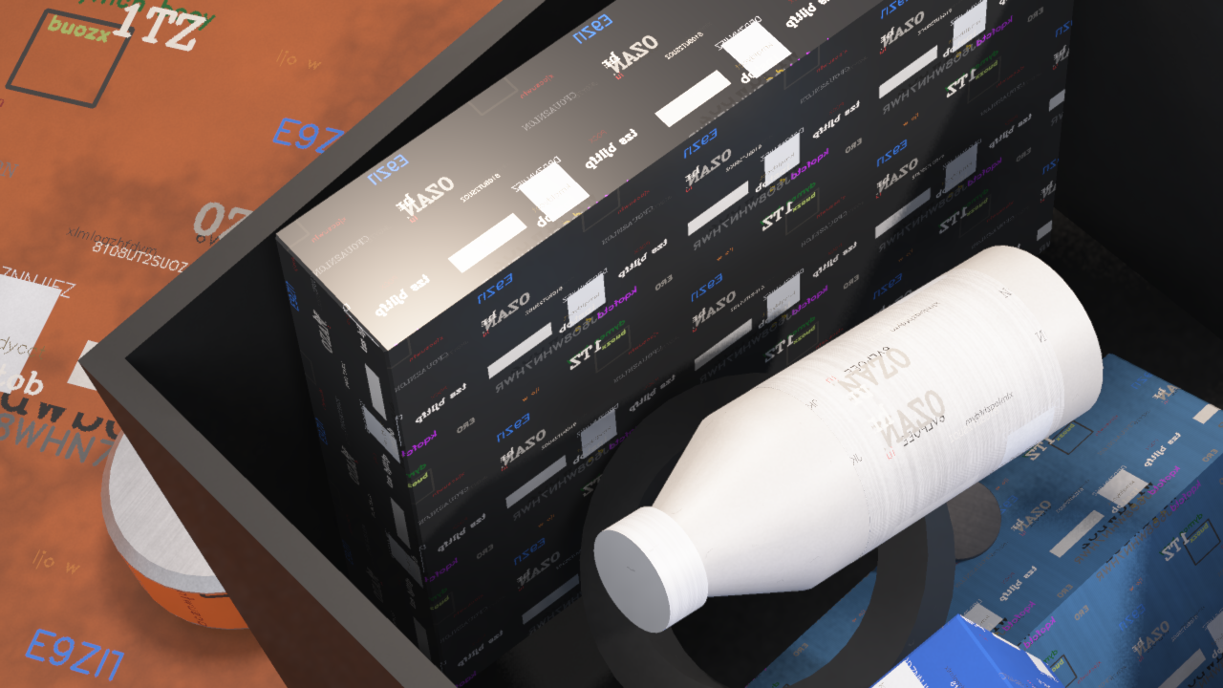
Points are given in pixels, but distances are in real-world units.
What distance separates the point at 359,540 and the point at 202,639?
0.144m

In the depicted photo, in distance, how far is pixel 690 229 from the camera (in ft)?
3.299

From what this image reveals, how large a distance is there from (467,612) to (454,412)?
0.105 metres

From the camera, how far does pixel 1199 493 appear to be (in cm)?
105.5

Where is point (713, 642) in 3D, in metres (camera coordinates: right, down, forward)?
(0.032, 0.094, 1.161)

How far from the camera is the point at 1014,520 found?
1.076 meters

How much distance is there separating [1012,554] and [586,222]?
0.604 feet

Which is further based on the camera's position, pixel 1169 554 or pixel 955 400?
pixel 1169 554

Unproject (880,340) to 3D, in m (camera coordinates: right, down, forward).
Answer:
(0.071, -0.001, 0.982)

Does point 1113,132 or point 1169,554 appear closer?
point 1169,554

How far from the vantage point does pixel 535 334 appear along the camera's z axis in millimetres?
986

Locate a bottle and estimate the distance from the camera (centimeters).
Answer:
[859, 440], 96.1 centimeters

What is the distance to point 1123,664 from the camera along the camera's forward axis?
1061mm

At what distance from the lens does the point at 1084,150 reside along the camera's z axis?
45.63 inches

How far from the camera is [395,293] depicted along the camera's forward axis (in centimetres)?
94.8

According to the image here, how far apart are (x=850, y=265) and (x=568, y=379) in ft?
0.374

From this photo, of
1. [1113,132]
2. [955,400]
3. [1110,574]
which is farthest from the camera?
[1113,132]

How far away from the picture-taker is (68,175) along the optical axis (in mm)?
1306
